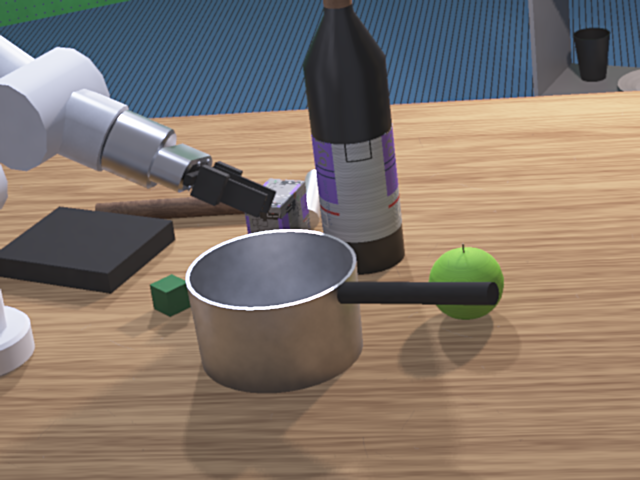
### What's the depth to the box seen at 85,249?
196 cm

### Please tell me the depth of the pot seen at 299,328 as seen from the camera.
165 cm

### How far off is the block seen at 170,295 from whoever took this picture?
184 cm

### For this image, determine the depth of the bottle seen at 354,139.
182 cm

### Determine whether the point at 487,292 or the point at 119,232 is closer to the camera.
the point at 487,292

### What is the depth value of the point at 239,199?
149 cm

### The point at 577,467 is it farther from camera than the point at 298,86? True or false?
false

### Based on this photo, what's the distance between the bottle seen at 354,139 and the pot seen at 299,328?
26 cm

